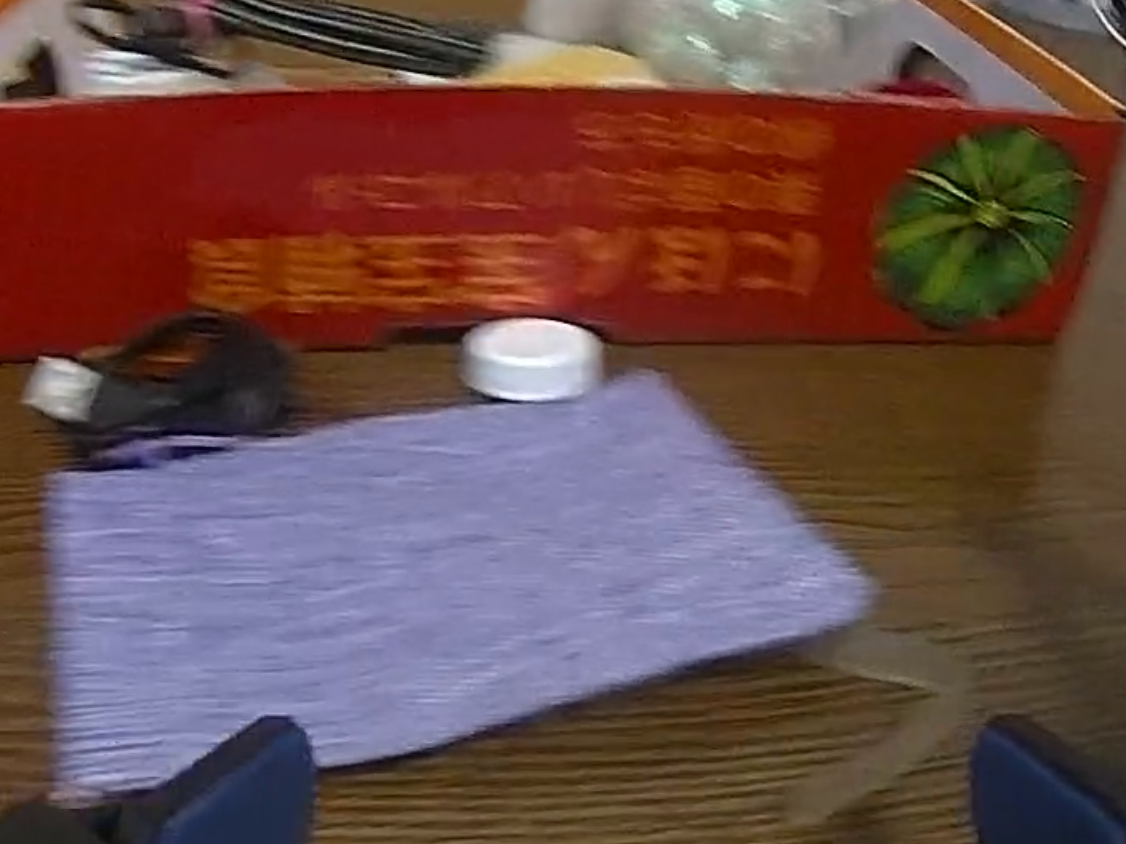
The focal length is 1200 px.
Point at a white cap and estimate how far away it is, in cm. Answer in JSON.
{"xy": [514, 361], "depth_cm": 27.2}
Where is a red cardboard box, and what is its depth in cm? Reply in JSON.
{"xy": [337, 217], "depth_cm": 27.1}
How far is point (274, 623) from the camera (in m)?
0.204
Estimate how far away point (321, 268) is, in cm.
27.8
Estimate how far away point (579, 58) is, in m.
0.316
